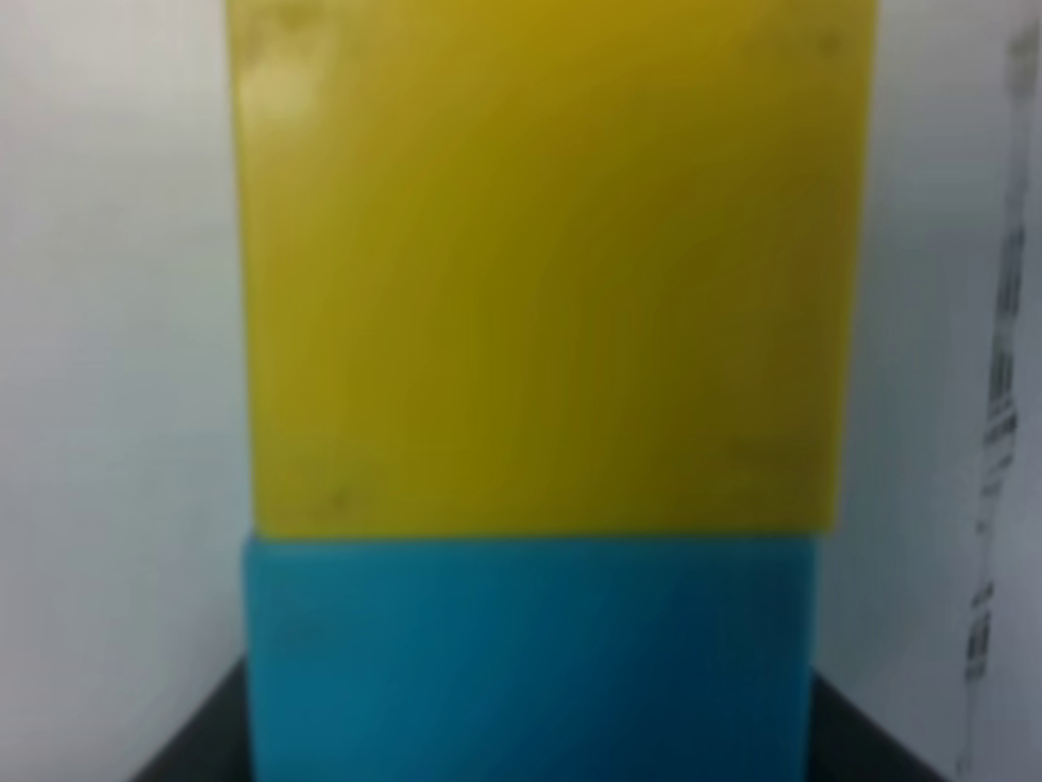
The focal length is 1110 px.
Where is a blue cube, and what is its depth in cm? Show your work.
Location: (534, 680)
Opposite edges: (248, 687), (809, 687)
Apparent size = 809 - 248 = 561 px
True size ≈ 4.5 cm
Distance from the camera = focal length * true size / apparent size = 1110 * 4.5 / 561 = 8.9 cm
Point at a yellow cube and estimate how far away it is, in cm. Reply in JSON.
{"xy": [541, 234], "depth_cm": 8.1}
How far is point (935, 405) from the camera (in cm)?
11.0
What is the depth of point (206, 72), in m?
0.101
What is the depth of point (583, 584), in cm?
8.7
